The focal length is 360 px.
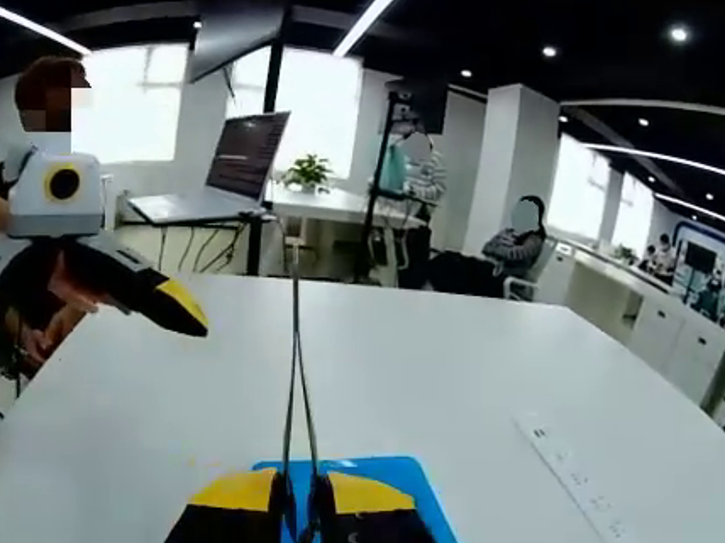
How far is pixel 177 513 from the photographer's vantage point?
18.5cm

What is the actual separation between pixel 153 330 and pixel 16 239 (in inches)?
11.45

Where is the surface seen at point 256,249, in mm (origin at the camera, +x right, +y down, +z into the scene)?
(-288, -64, 950)

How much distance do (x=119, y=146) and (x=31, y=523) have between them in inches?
185.69

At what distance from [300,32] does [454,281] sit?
3.45 meters

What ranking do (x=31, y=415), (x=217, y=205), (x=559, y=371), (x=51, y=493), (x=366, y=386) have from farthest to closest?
(x=217, y=205)
(x=559, y=371)
(x=366, y=386)
(x=31, y=415)
(x=51, y=493)

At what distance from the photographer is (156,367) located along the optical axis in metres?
0.35

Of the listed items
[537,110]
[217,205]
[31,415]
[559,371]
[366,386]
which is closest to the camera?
[31,415]

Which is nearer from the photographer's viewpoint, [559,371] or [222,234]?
[559,371]

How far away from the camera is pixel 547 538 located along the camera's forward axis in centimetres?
21.5

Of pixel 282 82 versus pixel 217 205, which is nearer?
pixel 217 205

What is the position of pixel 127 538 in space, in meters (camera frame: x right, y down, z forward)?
(-0.150, 0.177, 0.148)

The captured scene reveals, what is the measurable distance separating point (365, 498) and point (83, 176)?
9.89 inches

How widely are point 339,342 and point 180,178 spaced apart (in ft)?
13.76

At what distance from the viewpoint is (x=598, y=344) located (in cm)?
73.4

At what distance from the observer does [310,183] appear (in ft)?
10.18

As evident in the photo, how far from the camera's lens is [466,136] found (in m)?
4.46

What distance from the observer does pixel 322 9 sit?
9.467ft

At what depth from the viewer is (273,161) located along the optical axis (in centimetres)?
75.1

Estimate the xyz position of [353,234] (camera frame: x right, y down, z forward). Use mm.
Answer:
(-71, -299, 2865)

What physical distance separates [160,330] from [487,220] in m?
4.17

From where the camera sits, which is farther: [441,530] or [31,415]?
[31,415]

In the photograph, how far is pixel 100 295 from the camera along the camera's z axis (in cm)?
21.6
